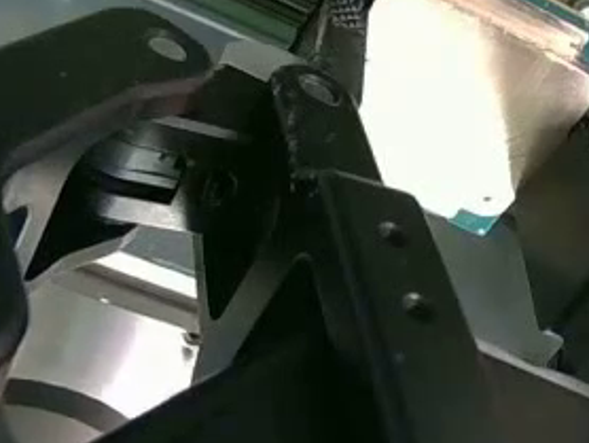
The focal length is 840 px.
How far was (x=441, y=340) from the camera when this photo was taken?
0.247 ft

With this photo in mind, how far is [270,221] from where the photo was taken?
0.101 meters

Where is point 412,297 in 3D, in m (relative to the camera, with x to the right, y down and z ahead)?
(0.011, 0.007, 0.079)

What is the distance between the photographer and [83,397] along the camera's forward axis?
393mm

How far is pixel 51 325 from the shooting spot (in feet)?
1.331

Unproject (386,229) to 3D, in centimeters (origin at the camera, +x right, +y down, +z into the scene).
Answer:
(1.0, 0.1, 8.7)

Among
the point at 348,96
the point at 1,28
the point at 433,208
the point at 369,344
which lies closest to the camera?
the point at 369,344

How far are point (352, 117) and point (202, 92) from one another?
20 mm

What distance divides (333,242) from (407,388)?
19mm

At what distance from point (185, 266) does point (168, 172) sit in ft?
0.404

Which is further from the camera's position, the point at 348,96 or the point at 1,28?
the point at 1,28

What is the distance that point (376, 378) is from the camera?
7.0cm

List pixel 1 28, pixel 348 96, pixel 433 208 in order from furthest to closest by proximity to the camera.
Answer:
pixel 1 28
pixel 433 208
pixel 348 96

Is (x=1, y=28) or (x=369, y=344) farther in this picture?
(x=1, y=28)

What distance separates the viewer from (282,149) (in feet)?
0.330

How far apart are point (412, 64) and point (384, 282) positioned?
0.066 meters

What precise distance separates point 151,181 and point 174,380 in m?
0.334

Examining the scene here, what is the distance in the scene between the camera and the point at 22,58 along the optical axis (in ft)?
0.302

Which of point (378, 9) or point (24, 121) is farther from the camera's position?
point (378, 9)

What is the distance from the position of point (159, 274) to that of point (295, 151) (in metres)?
0.137

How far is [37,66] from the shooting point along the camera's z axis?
0.092 m

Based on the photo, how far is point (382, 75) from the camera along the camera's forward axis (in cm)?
13.7

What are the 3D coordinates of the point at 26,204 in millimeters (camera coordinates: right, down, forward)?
(-26, -2, 87)
